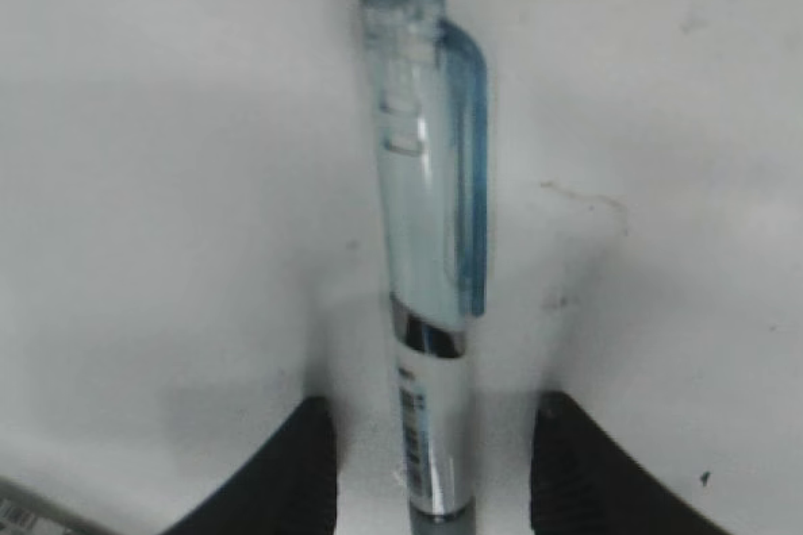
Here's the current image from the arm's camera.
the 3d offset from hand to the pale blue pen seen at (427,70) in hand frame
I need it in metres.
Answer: Left 0.00 m, up 0.06 m and back 0.01 m
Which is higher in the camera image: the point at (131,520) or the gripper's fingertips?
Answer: The gripper's fingertips
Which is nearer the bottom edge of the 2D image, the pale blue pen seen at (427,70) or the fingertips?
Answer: The fingertips
